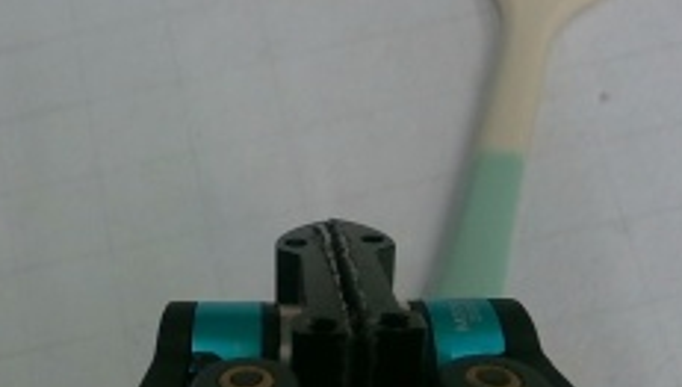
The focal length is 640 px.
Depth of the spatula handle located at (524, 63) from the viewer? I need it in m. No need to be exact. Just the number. 0.16
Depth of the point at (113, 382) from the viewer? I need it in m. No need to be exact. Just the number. 0.14
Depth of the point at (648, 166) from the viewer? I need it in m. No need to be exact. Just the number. 0.16
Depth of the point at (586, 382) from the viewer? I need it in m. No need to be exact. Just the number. 0.14
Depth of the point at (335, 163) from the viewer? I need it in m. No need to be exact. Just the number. 0.15
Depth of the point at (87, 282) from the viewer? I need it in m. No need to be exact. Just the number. 0.14
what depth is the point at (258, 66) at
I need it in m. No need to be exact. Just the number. 0.16
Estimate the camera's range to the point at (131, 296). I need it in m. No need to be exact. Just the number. 0.14
